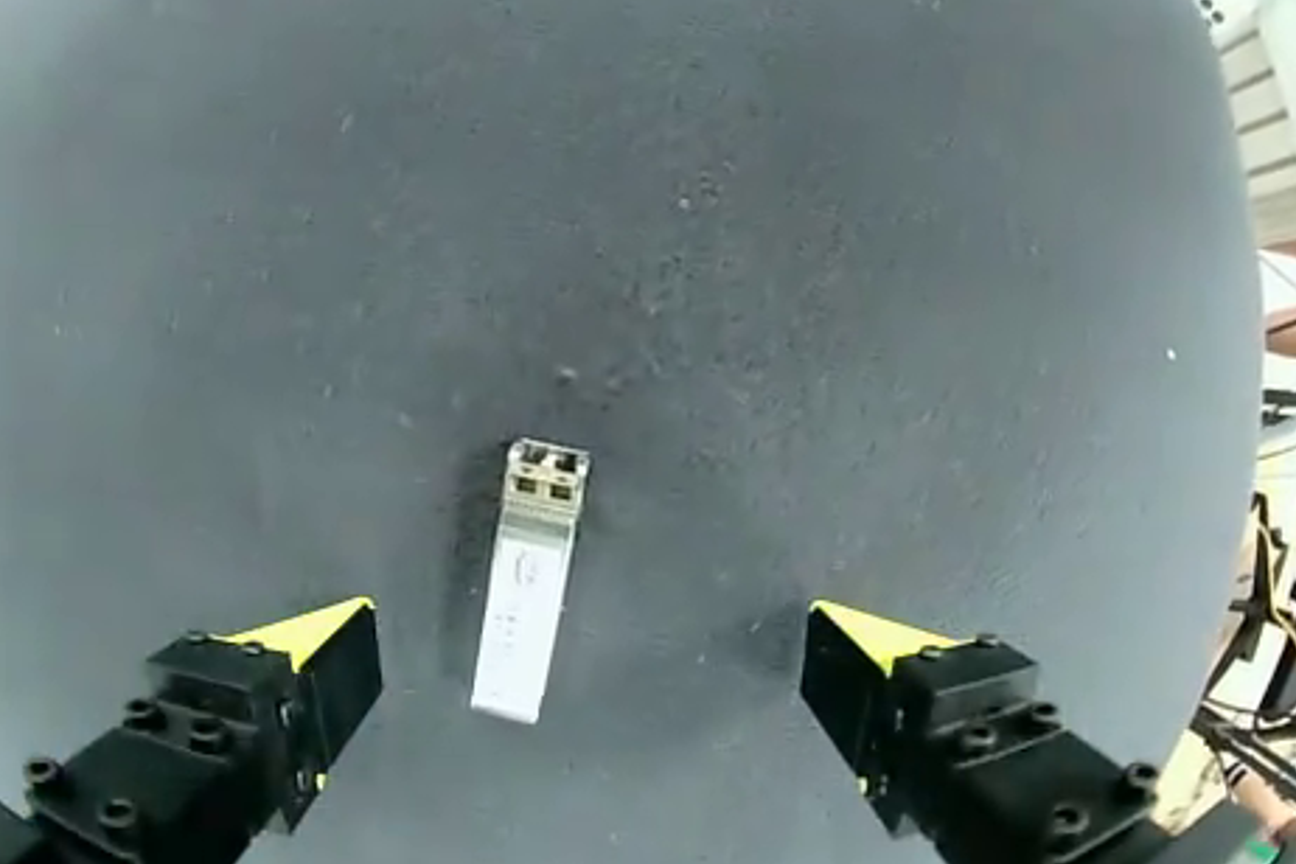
I'd like to know the width of the module. (Unit: cm) Tell me briefly.
Close to 1.3 cm.
Depth to the module, please. (Unit: cm) Tell me briefly.
Depth: 10.0 cm.
